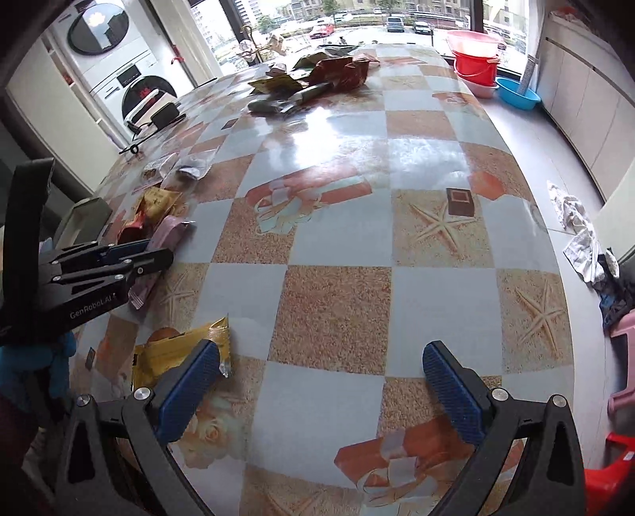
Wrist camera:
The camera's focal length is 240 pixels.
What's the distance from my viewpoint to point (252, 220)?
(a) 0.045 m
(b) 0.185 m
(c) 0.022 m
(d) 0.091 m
(b) 0.185 m
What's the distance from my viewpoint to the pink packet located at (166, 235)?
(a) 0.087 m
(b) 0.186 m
(b) 0.186 m
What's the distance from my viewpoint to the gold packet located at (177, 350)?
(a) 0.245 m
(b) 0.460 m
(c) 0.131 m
(c) 0.131 m
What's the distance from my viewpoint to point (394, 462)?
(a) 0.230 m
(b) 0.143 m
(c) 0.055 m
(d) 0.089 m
(d) 0.089 m
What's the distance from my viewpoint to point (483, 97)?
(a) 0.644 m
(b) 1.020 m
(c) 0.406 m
(b) 1.020 m
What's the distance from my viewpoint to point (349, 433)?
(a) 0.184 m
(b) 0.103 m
(b) 0.103 m
